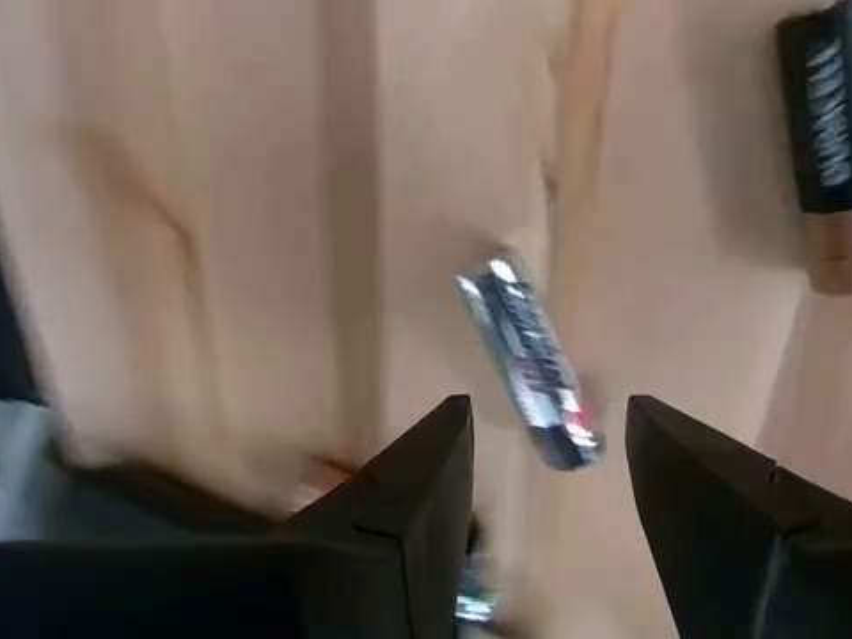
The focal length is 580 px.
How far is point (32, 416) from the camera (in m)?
0.155
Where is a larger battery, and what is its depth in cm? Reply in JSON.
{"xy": [835, 146], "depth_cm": 9.7}
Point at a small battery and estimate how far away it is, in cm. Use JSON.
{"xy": [529, 366], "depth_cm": 12.4}
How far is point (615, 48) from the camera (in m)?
0.102
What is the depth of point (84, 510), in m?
0.160
